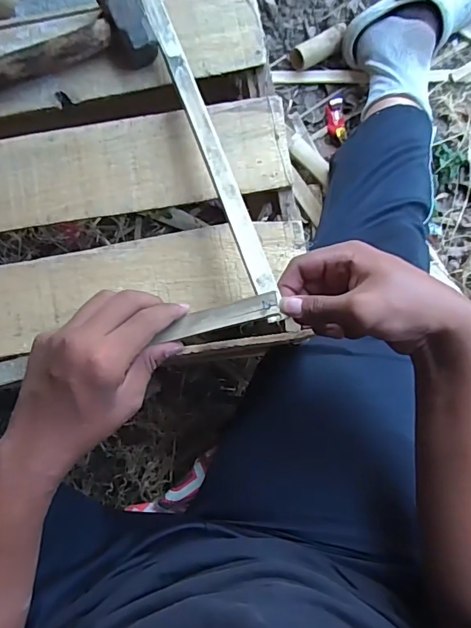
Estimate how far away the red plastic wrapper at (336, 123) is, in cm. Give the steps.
Endpoints: (334, 97), (338, 144)
Physical size ≈ 8.3 cm
Size in pixels = √((338 - 334)² + (144 - 97)²) = 47 px
Focal length ≈ 460 px
Distance = focal length · physical size / size in pixels = 460 · 8.3 / 47 = 81.2 cm
